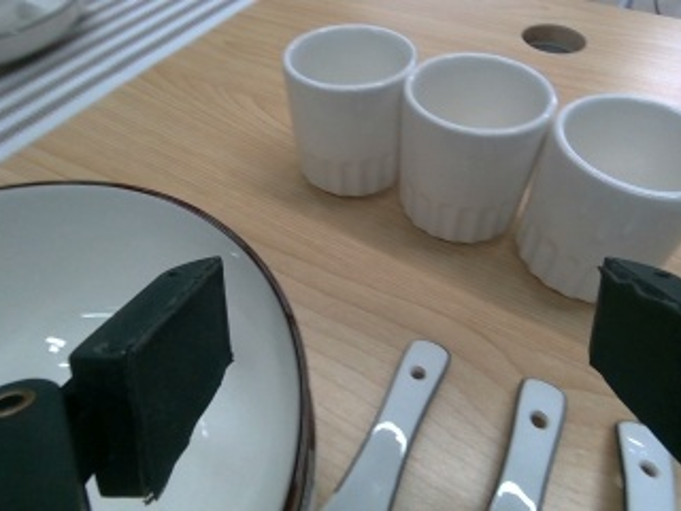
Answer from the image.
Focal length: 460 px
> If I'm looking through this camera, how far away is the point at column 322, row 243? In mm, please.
roughly 231 mm
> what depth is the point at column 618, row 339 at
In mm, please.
roughly 85 mm
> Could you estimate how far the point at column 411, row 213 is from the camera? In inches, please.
roughly 8.9 in
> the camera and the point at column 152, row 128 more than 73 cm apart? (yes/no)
no
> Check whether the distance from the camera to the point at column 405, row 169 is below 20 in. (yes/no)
yes
